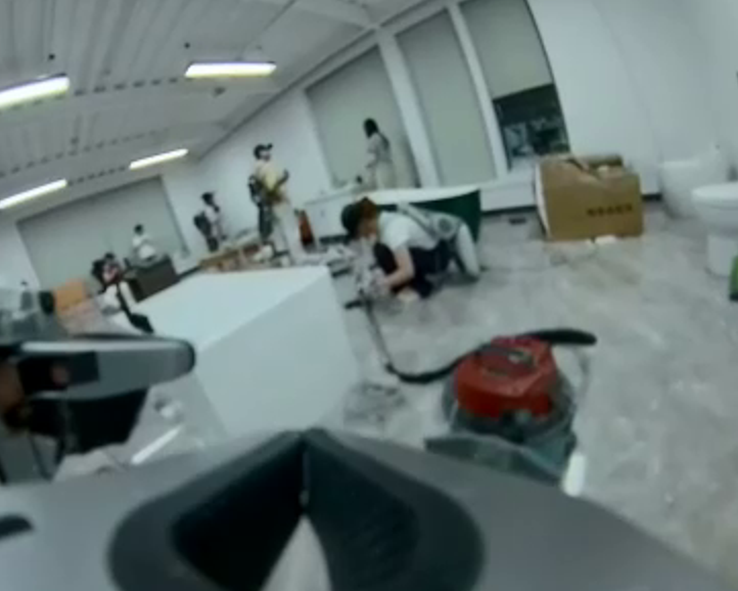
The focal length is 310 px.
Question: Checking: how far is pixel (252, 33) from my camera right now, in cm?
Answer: It's roughly 268.7 centimeters from the lens.

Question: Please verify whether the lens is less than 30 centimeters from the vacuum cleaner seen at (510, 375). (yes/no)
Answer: No.

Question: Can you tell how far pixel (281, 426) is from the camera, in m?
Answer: Its depth is about 1.096 meters.

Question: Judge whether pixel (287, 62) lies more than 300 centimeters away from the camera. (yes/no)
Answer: Yes.

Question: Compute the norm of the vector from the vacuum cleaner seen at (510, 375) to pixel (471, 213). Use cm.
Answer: approx 238.1 centimeters

